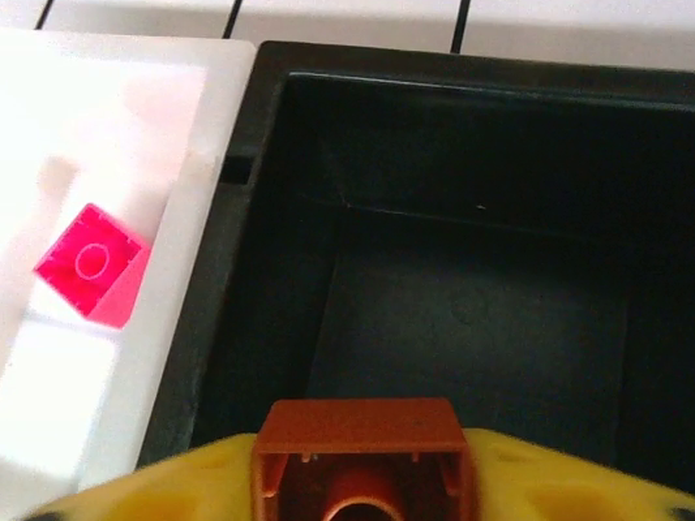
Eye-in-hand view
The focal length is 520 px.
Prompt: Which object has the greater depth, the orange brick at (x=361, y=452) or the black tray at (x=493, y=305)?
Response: the black tray

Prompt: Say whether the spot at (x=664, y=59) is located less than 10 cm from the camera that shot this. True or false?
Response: false

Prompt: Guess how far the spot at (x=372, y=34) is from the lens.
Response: 21.4 cm

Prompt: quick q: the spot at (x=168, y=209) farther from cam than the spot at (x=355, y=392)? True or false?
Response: false

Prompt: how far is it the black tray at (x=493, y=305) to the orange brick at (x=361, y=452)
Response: 10.2 cm

